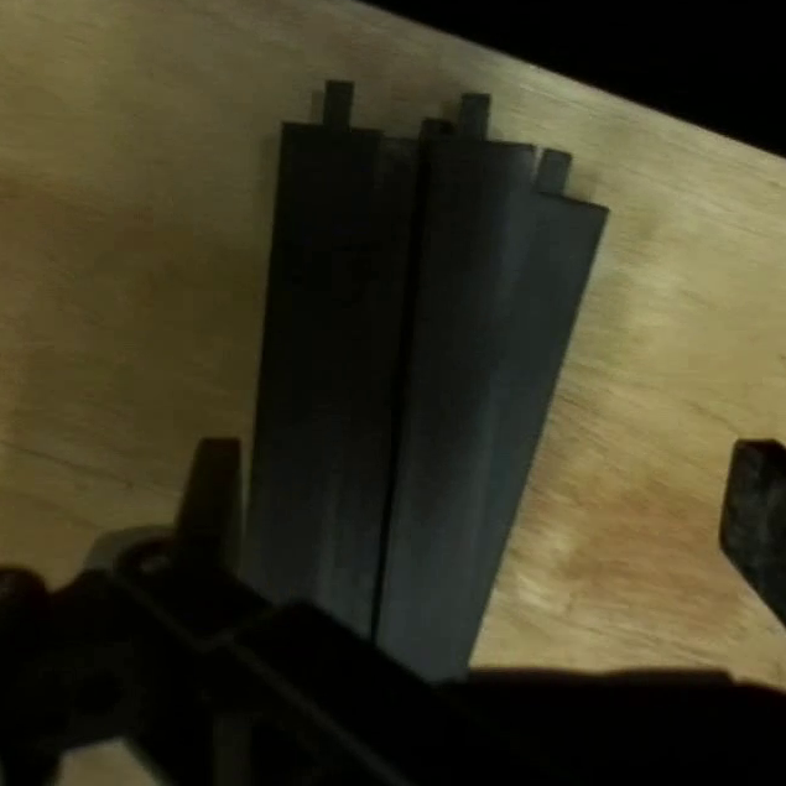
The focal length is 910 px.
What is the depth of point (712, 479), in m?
0.27
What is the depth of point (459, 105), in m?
0.25
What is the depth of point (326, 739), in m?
0.08
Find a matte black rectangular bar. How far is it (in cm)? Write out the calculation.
Pixel: (347, 168)
Opposite edges: (261, 352), (399, 365)
Span in the image = sqrt((399 - 261)^2 + (365 - 352)^2) = 139 px
Real span: about 3.8 cm
Depth = focal length * real span / span in the image = 910 * 3.8 / 139 = 24.9 cm
